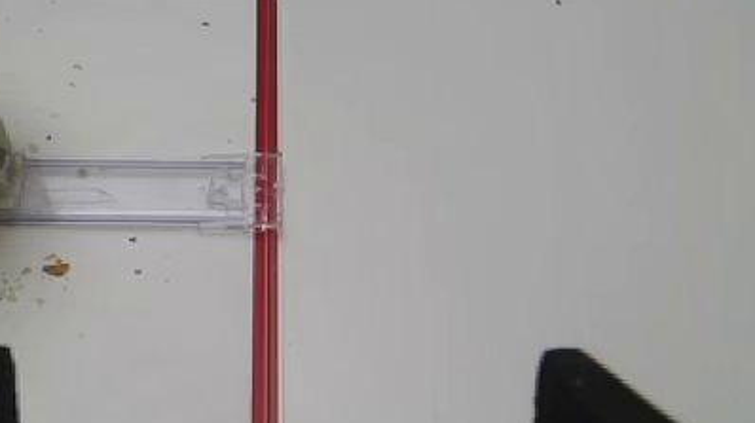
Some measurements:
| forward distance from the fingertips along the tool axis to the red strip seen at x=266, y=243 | 10.1 inches |
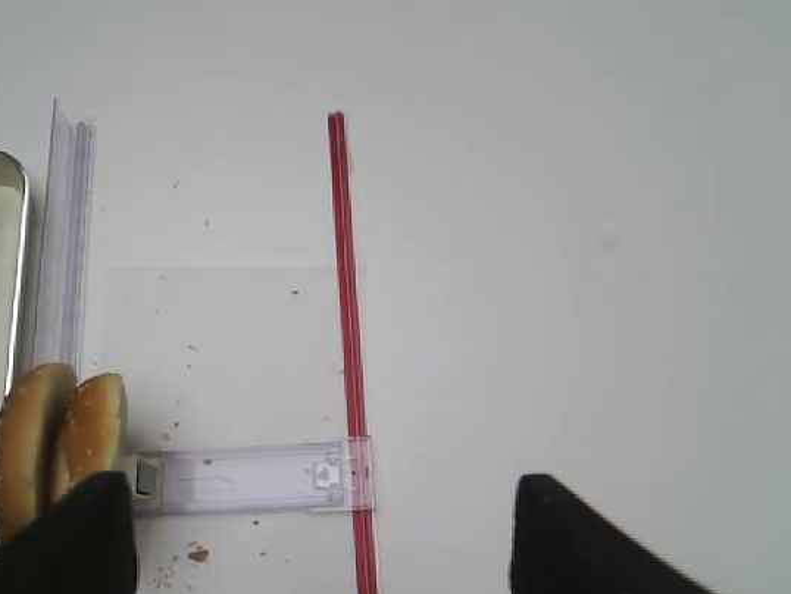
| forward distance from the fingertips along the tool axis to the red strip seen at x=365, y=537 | 8.3 inches |
